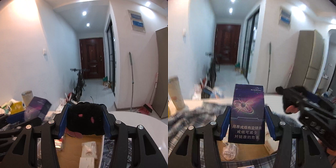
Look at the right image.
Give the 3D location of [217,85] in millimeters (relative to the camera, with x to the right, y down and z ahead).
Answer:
(-946, 35, 2011)

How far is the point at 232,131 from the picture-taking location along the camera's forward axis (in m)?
0.090

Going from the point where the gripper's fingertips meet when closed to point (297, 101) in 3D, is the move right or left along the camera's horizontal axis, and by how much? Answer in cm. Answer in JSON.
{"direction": "right", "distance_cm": 8.0}

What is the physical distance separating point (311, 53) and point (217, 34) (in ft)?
12.477

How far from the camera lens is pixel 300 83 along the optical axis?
1540 mm

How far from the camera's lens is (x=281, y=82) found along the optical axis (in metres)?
1.826

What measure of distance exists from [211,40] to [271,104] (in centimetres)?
336.5

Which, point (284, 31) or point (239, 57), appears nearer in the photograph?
point (284, 31)

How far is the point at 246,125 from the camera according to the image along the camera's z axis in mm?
96

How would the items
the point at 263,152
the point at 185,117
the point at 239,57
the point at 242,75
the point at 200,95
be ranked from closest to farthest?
the point at 263,152 → the point at 185,117 → the point at 200,95 → the point at 242,75 → the point at 239,57

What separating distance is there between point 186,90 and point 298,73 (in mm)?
2234

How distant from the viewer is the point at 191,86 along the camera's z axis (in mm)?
1171

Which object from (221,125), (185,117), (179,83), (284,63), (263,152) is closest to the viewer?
(221,125)

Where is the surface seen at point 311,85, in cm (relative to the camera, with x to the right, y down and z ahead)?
(143.6, 0.9, 150.4)

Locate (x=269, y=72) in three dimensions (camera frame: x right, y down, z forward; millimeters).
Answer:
(366, -235, 1609)

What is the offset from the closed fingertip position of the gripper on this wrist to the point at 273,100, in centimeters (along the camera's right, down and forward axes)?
(15.4, 6.7, 38.5)

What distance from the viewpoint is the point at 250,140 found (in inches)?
3.36

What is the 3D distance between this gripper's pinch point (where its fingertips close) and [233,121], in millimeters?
38

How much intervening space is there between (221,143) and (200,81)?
193.8 cm

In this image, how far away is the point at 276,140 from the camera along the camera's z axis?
6.1 centimetres

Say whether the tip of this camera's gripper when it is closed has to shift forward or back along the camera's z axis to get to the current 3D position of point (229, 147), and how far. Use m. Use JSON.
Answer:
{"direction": "forward", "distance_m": 0.033}

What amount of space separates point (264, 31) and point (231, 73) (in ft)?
6.721

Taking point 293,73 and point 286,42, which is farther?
point 293,73

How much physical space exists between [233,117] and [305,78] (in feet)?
5.710

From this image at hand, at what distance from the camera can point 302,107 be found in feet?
0.311

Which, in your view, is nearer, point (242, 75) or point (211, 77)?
point (211, 77)

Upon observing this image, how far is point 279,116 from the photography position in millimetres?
339
